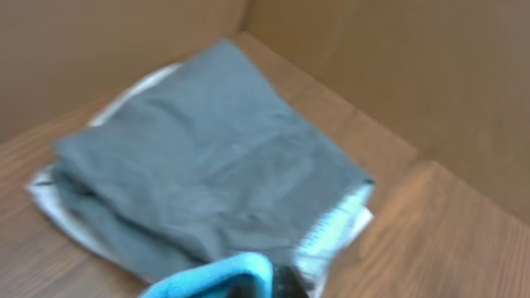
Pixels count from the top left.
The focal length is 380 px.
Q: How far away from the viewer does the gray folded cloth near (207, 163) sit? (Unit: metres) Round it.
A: 0.36
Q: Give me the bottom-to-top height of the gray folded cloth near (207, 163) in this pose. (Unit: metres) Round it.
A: 0.12
